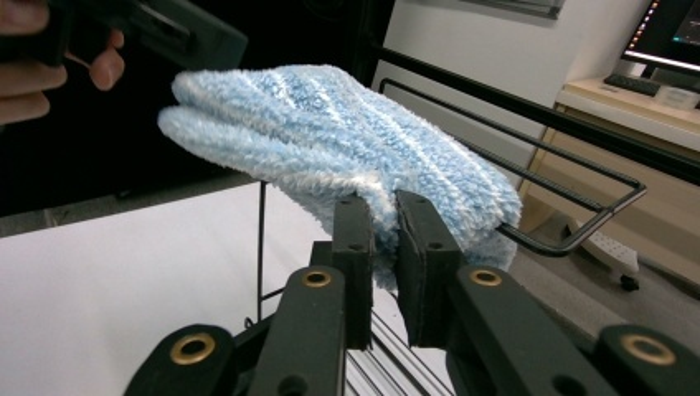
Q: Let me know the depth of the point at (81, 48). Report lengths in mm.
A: approximately 177 millimeters
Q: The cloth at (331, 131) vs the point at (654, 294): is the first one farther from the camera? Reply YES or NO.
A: NO
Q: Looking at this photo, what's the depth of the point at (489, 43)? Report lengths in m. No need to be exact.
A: approximately 1.27 meters
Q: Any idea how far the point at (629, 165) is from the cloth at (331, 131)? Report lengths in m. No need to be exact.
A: approximately 1.32 meters
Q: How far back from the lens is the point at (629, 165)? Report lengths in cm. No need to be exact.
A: approximately 111 centimeters
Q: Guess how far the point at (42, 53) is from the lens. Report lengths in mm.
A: approximately 154 millimeters
